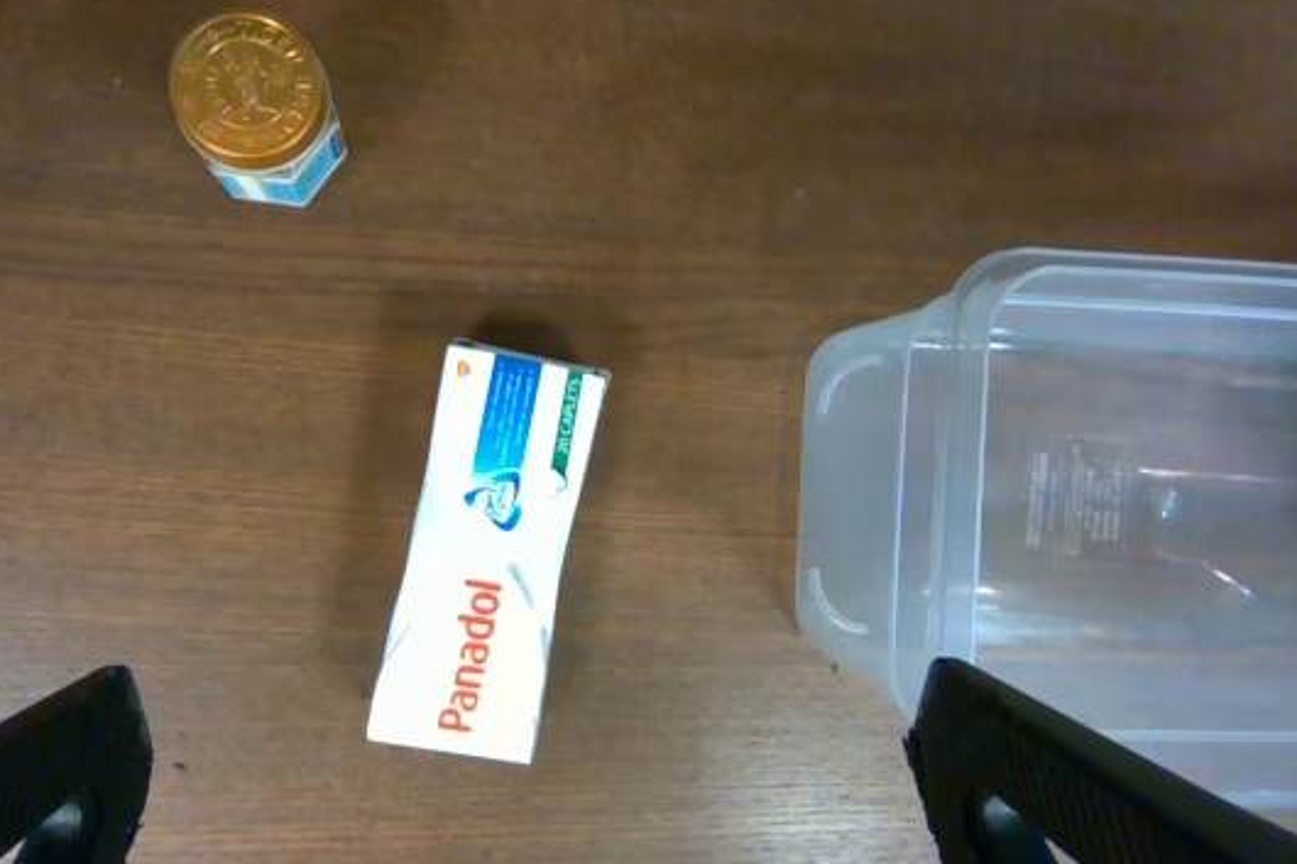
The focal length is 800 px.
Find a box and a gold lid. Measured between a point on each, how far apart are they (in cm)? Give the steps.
Box: pixel (463, 679), depth ≈ 23.4 cm
Gold lid: pixel (250, 91), depth ≈ 20.5 cm
Difference across the image ≈ 17.0 cm
Depth difference = 23.4 - 20.5 = 2.9 cm
Total distance = √(difference across the image² + depth difference²) = √(17.0² + 2.9²) = 17.2 cm
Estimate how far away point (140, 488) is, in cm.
24.9
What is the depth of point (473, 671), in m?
0.234
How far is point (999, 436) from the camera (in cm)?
29.2
